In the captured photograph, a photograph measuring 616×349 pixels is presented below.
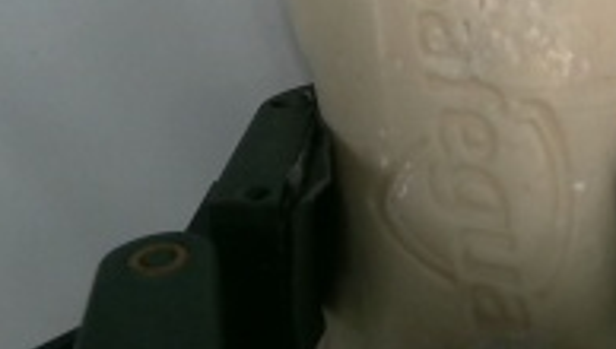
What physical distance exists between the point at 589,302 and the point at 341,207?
3.1 cm

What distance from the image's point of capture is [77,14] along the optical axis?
114 millimetres

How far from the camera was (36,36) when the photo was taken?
11.6 cm

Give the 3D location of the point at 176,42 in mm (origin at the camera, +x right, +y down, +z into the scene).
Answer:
(-21, -21, 113)

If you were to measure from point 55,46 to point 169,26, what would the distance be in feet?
0.061

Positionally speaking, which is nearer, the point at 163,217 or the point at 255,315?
the point at 255,315

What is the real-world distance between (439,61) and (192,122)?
5.2 cm

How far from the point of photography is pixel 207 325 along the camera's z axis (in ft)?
0.205

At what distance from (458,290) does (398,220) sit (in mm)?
10

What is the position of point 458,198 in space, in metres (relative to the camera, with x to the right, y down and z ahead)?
(0.017, 0.003, 0.076)

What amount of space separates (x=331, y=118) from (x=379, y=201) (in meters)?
0.012

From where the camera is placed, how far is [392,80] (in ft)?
0.251

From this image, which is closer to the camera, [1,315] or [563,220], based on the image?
[563,220]

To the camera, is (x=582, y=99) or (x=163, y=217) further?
(x=163, y=217)

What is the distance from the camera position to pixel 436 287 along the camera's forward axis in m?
0.078

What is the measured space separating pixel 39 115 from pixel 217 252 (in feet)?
0.190

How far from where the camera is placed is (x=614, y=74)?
7.5cm

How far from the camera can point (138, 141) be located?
11.6 centimetres

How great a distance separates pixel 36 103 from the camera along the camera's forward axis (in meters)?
0.118

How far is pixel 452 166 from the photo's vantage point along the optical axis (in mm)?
76

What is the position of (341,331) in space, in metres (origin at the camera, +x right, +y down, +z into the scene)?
(0.004, 0.019, 0.088)
